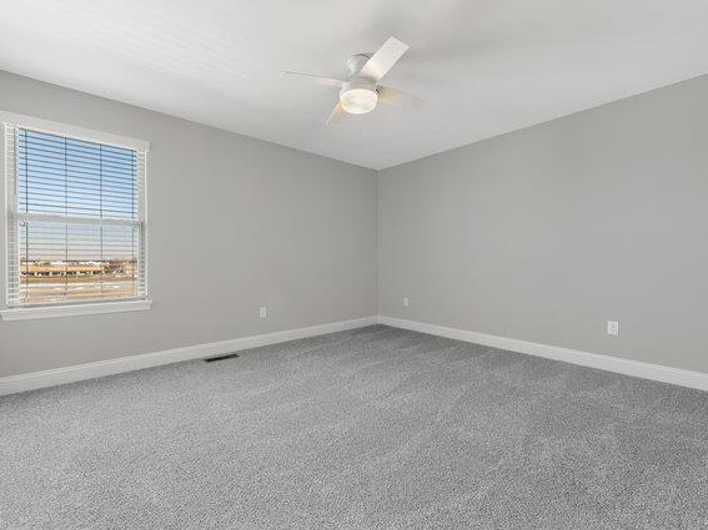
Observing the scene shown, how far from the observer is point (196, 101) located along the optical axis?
3.08 metres

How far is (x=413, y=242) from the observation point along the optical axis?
16.4ft

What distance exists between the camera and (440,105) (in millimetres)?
3257

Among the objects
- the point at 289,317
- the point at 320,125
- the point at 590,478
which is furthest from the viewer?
the point at 289,317

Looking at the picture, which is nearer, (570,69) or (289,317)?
(570,69)

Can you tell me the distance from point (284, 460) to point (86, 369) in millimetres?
2217

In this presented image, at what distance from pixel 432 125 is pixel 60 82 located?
11.0 feet

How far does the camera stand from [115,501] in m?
1.48

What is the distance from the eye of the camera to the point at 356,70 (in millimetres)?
2453

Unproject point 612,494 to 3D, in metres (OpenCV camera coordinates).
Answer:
(1.15, 1.02, 1.61)

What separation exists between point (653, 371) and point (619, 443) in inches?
57.9

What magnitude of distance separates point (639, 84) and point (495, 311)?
96.5 inches

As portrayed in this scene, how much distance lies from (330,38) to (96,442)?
9.23 feet

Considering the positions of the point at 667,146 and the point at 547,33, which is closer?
the point at 547,33

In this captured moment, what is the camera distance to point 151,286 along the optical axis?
3.29m

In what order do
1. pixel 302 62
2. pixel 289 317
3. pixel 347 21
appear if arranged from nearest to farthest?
pixel 347 21
pixel 302 62
pixel 289 317

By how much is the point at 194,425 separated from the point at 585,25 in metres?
3.45

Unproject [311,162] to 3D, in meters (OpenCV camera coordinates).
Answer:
(-0.57, -1.35, 4.61)

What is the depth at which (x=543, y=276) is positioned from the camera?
3.78m

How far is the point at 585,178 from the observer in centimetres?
348

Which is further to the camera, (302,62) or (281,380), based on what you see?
(281,380)

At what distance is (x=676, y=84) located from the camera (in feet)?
9.73

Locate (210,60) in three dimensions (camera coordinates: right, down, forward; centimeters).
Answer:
(-103, -146, 245)
